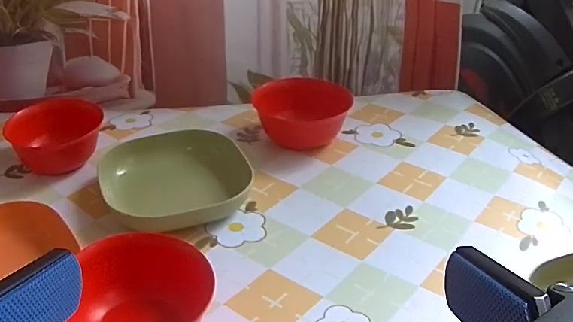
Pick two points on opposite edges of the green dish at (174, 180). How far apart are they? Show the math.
True span ≈ 15.0 cm
Opposite edges: (102, 195), (249, 164)
Span in the image = √((249 − 102)² + (195 − 164)²) = 150 px
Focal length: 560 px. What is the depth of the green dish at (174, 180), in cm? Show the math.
Depth = focal length × true span ÷ span in the image = 560 × 15.0 ÷ 150 = 56.0 cm
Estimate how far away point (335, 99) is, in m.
0.674
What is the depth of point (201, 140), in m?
0.609
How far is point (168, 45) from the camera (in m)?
0.841
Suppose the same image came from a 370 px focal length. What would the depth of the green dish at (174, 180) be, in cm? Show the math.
Depth = focal length × true span ÷ span in the image = 370 × 15.0 ÷ 150 = 37.0 cm
